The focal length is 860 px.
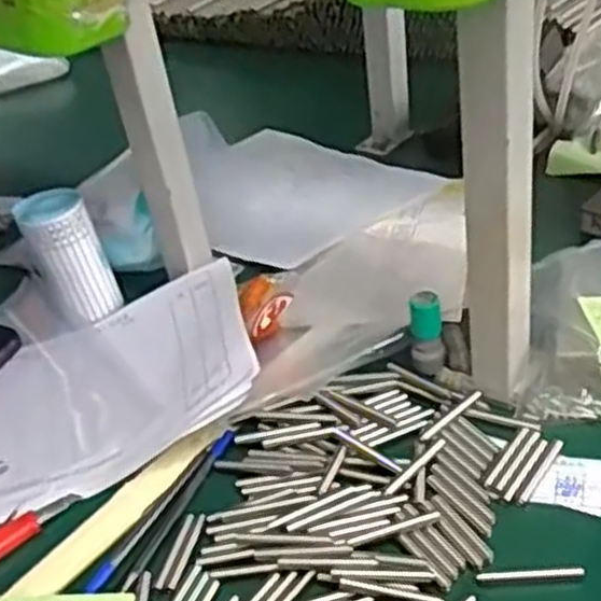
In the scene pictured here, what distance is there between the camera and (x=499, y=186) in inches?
19.83

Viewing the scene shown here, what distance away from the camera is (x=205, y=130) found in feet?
2.62

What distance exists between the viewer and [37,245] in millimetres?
729

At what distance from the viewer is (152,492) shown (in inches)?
22.40

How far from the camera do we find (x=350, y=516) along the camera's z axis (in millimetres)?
510

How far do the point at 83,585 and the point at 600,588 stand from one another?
30.3 cm

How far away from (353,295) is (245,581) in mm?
296

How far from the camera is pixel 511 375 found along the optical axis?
57.8 centimetres

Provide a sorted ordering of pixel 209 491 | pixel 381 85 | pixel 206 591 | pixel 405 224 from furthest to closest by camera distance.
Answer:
pixel 381 85 → pixel 405 224 → pixel 209 491 → pixel 206 591

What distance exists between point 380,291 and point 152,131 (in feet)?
0.71

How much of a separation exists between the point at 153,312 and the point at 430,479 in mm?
309

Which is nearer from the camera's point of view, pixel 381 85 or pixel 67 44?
pixel 67 44

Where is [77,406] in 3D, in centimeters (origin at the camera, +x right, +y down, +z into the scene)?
(-16.9, 8.2, 65.5)

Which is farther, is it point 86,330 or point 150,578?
point 86,330

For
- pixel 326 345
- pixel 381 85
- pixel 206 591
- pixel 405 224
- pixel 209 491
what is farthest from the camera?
pixel 381 85

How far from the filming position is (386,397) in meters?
0.60

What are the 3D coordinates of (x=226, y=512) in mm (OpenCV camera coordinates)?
(-47, 134, 534)

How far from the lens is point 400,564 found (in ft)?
1.56

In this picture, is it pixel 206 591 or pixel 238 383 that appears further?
pixel 238 383

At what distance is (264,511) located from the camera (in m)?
0.53

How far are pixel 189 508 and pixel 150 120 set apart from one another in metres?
0.31

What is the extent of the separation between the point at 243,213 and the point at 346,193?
12.2cm

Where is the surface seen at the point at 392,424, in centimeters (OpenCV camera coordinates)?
(6.3, 8.5, 57.8)
